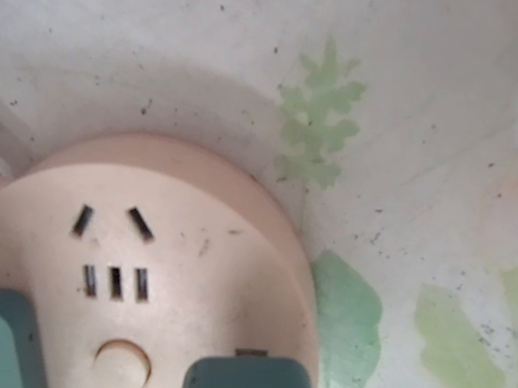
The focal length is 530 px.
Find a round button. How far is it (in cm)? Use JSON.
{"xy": [123, 368], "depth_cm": 13.0}
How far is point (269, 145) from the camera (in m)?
0.140
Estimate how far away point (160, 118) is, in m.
0.139
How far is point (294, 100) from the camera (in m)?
0.135
